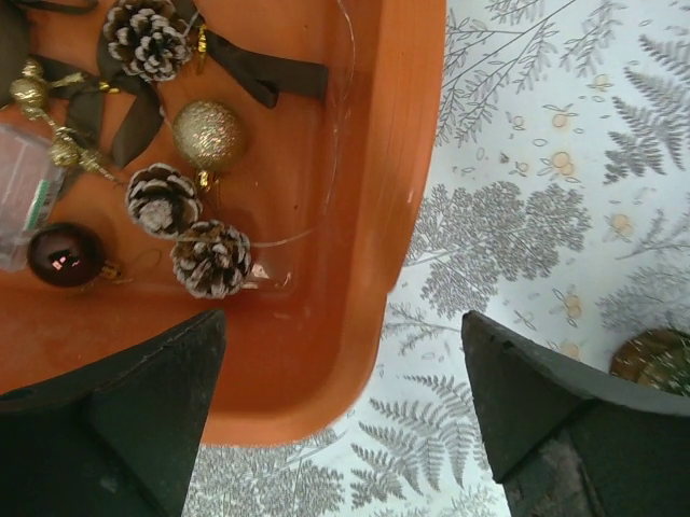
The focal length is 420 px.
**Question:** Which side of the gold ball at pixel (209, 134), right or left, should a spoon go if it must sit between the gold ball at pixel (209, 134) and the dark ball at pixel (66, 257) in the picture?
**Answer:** Left.

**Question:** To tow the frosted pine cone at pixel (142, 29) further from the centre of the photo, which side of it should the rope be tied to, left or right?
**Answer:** Left.

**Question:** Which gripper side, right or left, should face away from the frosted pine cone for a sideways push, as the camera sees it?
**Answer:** Right.

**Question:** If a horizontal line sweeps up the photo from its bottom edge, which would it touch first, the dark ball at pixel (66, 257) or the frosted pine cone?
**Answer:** The dark ball.

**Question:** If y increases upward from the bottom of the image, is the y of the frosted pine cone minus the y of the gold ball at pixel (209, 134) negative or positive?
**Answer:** Positive.

